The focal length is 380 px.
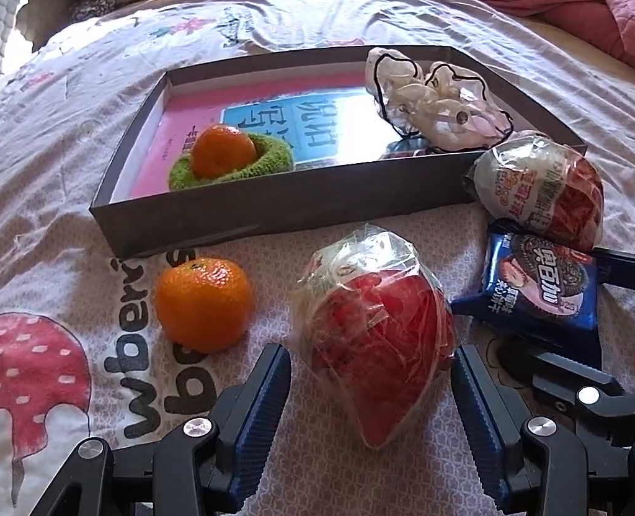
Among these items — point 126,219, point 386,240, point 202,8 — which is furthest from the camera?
point 202,8

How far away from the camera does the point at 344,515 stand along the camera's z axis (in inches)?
4.29

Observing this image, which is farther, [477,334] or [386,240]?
[477,334]

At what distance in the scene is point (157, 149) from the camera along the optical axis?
27.2 centimetres

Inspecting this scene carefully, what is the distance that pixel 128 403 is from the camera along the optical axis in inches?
5.35

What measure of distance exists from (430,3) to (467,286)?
0.641 metres

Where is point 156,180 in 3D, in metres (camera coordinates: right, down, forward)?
(-0.111, -0.052, 0.242)

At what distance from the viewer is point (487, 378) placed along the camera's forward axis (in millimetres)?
90

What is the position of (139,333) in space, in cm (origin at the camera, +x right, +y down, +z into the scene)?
(-8.1, 3.4, 15.8)

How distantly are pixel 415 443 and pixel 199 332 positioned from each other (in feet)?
0.295

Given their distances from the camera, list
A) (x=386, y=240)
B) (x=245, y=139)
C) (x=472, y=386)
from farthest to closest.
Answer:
1. (x=245, y=139)
2. (x=386, y=240)
3. (x=472, y=386)

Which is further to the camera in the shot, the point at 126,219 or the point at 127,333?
the point at 126,219

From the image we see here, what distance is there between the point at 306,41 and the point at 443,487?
50.1 cm

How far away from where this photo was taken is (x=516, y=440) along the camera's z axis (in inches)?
2.63

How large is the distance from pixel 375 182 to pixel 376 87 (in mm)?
77

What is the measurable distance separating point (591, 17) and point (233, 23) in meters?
0.725

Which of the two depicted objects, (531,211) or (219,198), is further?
(219,198)

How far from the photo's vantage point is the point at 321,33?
18.49 inches

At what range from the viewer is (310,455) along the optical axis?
12.5cm

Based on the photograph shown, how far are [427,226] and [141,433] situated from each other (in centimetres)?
16.8

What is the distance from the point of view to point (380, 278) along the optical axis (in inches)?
3.96

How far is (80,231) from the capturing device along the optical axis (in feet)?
0.701

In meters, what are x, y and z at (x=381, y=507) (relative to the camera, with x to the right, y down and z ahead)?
(0.019, 0.085, 0.109)
